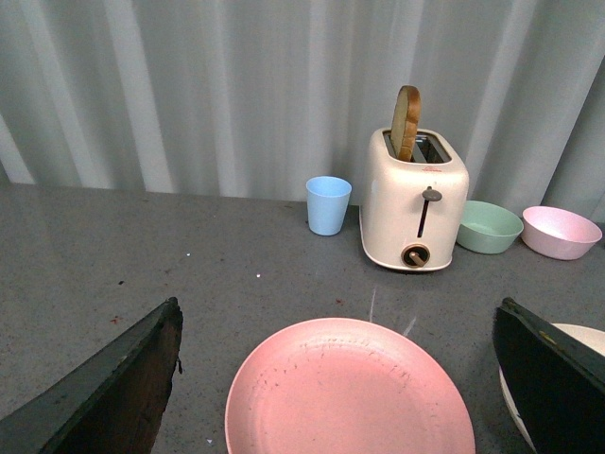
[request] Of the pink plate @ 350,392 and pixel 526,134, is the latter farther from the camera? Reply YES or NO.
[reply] YES
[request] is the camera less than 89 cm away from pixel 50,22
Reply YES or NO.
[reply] YES
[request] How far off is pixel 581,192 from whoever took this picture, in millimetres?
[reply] about 684 mm
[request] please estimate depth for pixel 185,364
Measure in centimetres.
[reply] about 42 cm
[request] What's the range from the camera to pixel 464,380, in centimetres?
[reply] about 42 cm
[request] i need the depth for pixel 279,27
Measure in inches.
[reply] about 24 in
